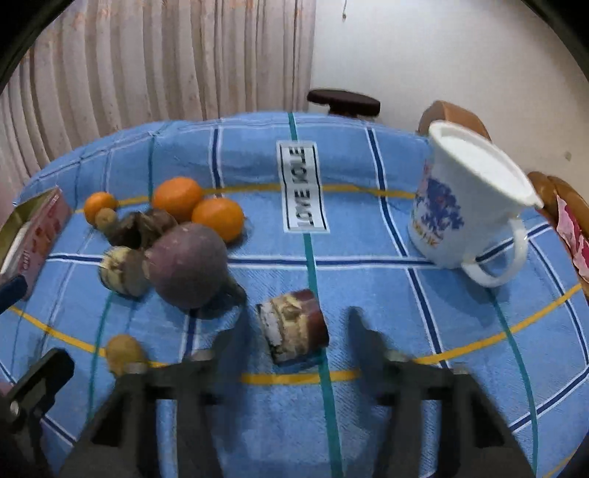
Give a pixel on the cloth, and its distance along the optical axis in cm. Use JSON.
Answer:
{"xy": [367, 423], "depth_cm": 9.0}

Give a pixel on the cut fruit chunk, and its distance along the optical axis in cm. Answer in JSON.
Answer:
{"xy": [293, 327], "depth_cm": 9.9}

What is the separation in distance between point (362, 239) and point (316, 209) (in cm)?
5.0

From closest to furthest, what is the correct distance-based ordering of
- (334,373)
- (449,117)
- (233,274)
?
(334,373) < (233,274) < (449,117)

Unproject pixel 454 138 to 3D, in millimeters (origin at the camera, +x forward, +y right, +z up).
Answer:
(129, 124, 90)

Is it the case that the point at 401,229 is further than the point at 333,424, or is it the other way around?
the point at 401,229

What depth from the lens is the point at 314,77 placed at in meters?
1.76

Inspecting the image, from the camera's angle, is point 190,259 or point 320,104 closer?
point 190,259

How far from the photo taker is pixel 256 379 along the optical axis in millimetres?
105

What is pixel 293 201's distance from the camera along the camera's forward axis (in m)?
0.20

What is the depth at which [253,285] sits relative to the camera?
0.14 metres

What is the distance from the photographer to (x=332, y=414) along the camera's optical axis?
0.308 feet

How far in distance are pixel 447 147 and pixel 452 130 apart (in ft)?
0.17

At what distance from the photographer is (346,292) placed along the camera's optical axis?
146 mm

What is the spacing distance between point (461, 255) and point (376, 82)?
2.25 meters

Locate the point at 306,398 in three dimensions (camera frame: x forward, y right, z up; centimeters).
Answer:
(10.0, 0.5, -7.5)

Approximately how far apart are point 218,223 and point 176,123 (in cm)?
17.3

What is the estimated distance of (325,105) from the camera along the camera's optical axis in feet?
4.88

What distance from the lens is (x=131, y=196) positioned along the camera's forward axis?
0.19 meters
